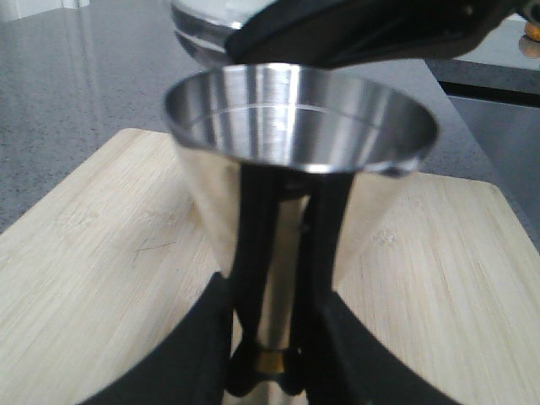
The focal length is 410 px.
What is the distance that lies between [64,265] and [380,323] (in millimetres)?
143

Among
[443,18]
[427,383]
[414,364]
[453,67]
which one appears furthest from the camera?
[453,67]

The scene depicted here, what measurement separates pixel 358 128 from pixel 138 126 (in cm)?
31.3

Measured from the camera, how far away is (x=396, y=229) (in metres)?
0.240

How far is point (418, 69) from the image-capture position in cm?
60.9

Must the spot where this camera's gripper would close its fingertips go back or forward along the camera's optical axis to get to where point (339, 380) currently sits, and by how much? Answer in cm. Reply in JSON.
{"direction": "back", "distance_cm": 4.3}

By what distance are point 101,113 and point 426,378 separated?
1.095 feet

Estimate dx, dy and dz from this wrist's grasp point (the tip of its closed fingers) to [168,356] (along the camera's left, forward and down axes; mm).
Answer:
(18, -42, -3)

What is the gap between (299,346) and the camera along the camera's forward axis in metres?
0.093

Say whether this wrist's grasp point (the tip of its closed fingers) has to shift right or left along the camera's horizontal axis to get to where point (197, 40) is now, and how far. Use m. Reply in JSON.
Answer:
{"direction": "left", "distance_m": 0.019}

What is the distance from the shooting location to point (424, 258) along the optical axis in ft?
0.724

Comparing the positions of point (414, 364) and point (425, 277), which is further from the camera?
point (425, 277)

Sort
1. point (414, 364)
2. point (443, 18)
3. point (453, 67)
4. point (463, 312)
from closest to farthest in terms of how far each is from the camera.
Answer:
1. point (443, 18)
2. point (414, 364)
3. point (463, 312)
4. point (453, 67)

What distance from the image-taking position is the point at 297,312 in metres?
0.079

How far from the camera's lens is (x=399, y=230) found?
24.0 cm

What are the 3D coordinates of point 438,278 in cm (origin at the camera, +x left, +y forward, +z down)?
(-8.4, 20.9, 4.6)

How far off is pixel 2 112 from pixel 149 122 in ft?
0.400

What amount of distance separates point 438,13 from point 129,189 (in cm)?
19.2

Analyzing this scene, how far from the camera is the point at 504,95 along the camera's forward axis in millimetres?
727

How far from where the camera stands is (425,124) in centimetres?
7.0

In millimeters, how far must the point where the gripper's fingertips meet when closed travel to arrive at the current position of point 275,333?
32

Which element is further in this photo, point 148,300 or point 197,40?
point 148,300

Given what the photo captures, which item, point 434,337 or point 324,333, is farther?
point 434,337

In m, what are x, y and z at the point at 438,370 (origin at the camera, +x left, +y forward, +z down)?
(-0.065, 0.163, 0.072)

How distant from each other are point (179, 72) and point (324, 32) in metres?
0.426

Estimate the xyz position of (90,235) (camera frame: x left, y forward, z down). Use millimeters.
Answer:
(89, 208, 25)

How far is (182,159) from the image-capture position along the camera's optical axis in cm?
6.5
